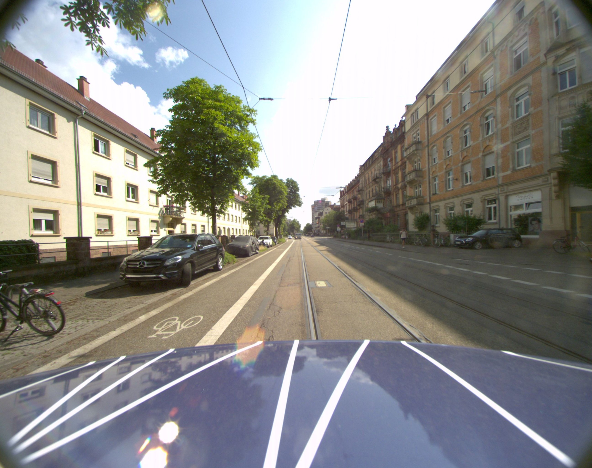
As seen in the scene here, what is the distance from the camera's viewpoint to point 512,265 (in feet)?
31.3

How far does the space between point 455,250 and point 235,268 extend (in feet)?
51.4

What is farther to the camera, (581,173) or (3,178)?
(3,178)

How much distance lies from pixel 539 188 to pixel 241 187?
21008mm

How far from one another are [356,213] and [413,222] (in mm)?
35668

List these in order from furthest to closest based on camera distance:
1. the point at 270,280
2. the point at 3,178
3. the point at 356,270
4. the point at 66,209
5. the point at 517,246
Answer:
the point at 517,246, the point at 66,209, the point at 3,178, the point at 356,270, the point at 270,280

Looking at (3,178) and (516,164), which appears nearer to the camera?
(3,178)

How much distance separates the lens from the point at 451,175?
2413 centimetres

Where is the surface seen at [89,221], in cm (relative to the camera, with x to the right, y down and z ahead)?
(-1464, -107, 1464)

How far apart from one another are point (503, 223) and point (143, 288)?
25017 mm

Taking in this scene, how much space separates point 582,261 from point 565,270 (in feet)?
8.98

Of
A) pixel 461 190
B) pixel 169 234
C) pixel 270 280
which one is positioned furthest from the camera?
pixel 169 234

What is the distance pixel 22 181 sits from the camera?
11183 millimetres

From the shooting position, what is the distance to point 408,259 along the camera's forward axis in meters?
12.0

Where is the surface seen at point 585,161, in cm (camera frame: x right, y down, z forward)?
(1318, -342, 950)

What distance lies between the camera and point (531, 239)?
15.5 metres

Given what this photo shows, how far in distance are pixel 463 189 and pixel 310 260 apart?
2002cm

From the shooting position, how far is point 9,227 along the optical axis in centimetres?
1062

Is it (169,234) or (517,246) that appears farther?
(169,234)

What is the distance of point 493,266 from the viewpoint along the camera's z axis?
933cm

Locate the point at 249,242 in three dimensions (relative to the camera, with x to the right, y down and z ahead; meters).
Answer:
(-3.86, 0.53, 16.88)

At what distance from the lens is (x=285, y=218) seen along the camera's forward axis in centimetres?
4807

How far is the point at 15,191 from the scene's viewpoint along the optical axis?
10873 millimetres
